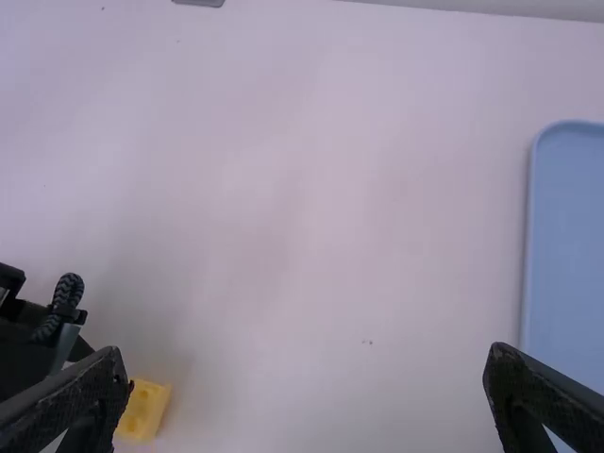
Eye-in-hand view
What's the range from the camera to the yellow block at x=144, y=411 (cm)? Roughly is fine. Depth: 22 cm.
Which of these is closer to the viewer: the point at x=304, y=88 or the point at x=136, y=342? Looks like the point at x=136, y=342.
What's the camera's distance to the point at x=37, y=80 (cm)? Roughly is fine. Depth: 39 cm.
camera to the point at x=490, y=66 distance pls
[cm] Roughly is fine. 34 cm or so.
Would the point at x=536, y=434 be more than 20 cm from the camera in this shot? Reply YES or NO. NO.
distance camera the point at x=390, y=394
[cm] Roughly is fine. The camera is 23 cm from the point at x=390, y=394.
